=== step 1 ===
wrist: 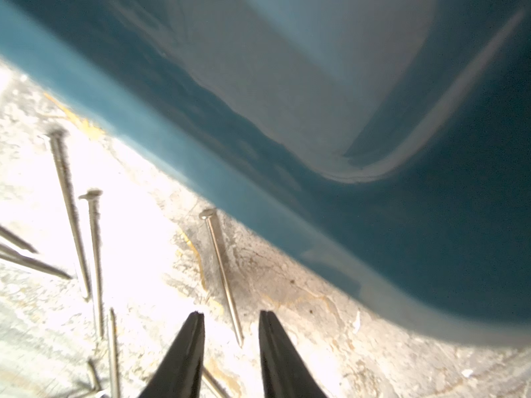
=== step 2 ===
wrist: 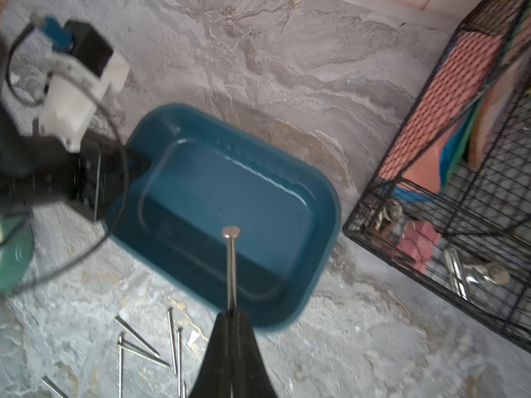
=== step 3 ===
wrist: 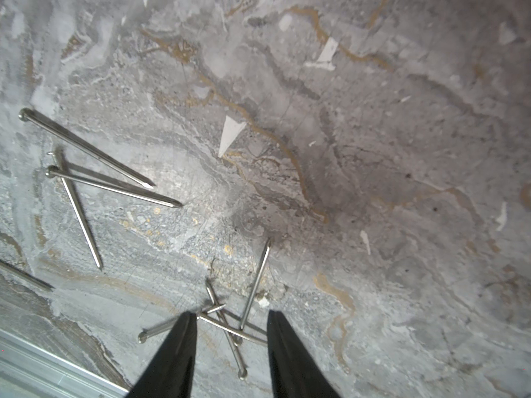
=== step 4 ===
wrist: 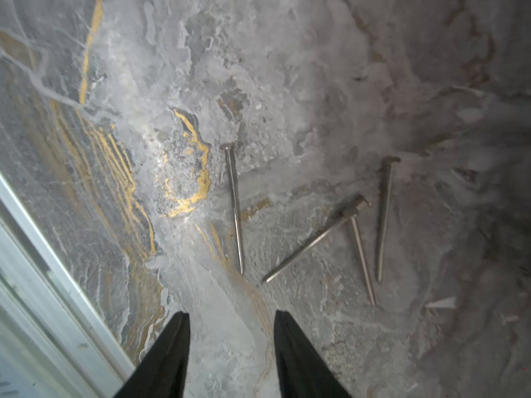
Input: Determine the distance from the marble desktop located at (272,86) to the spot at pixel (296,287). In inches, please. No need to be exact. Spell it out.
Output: four inches
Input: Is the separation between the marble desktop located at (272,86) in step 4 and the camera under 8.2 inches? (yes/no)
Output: yes
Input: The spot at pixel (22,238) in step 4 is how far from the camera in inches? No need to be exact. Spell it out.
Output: four inches
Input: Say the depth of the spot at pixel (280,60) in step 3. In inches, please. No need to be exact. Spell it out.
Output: four inches
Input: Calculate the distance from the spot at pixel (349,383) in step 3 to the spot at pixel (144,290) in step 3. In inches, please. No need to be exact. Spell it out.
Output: six inches
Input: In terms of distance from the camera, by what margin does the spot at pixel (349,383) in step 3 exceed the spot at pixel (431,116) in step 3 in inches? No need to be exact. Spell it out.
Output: two inches
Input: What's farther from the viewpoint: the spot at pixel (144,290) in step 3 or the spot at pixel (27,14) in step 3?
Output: the spot at pixel (144,290) in step 3
